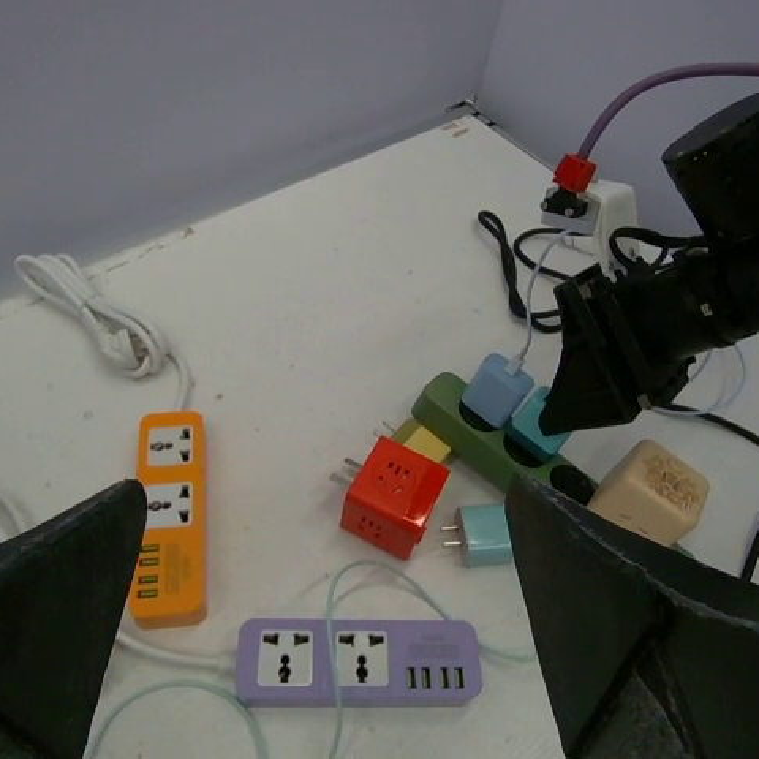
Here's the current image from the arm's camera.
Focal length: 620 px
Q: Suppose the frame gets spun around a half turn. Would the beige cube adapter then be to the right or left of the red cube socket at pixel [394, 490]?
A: left
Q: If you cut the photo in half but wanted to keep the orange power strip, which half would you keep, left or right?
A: left
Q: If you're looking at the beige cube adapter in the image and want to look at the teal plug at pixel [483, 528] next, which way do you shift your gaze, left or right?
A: left
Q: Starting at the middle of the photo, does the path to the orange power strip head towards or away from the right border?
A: away from
